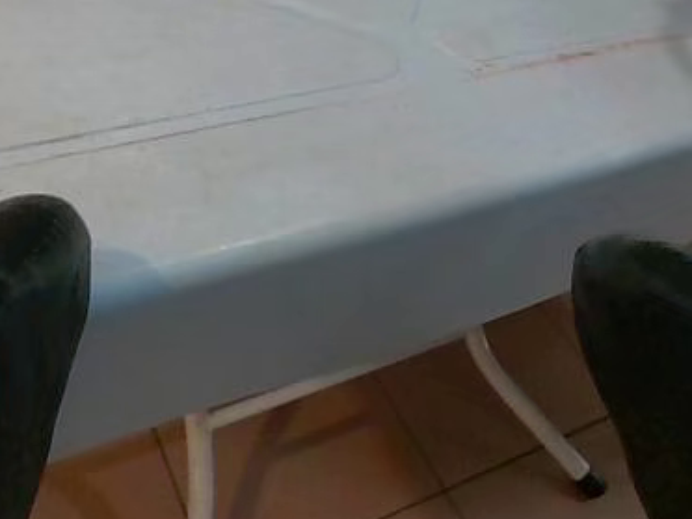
### What is the true 3D distance from the spot at pixel 279,259 to the spot at pixel 359,335?
2.9cm.

### What is the true 3D distance from the spot at pixel 391,207 to the spot at pixel 689,36?
10.6cm.

### What is the true 3D distance from the spot at pixel 356,26 to the spot at pixel 501,15?
3.8cm.

### What distance separates the spot at pixel 391,207 from the camera?
13.0cm.

### please estimate depth for the spot at pixel 501,15
18.3cm.

### Depth estimate for the spot at pixel 359,335, please.
14.1cm.

